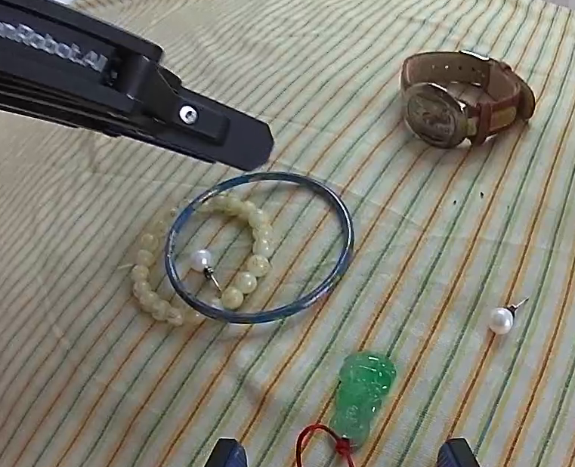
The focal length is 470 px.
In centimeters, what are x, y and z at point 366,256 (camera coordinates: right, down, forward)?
(2.8, 0.8, 16.2)

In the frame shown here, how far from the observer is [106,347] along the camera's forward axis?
164mm

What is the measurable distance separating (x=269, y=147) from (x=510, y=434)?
0.400 ft

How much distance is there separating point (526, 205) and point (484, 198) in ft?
0.054

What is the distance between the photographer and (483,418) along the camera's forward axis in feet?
0.384

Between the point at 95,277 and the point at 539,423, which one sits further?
the point at 95,277

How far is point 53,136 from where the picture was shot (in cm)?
28.2

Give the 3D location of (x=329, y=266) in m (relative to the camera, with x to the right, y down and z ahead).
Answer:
(0.015, 0.011, 0.163)

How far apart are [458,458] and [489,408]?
0.094ft

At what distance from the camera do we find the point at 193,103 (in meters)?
0.136

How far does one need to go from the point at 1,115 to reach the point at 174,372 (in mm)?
324

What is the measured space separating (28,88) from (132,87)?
25 mm

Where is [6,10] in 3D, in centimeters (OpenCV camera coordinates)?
(-5.7, -4.8, 7.5)

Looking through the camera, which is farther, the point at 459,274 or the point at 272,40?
the point at 272,40

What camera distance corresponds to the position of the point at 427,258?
0.511 ft

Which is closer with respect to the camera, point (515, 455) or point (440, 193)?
point (515, 455)

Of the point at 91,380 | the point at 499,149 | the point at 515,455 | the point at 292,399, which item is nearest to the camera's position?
the point at 515,455

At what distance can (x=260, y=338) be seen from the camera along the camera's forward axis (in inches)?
5.95

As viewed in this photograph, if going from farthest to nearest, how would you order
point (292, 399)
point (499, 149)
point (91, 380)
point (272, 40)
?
point (272, 40) > point (499, 149) > point (91, 380) > point (292, 399)

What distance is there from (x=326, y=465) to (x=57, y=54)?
12.5 centimetres

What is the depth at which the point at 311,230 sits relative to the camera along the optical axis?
0.175m

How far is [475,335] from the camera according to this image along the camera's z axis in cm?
13.4

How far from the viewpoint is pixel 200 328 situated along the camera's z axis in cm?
15.9
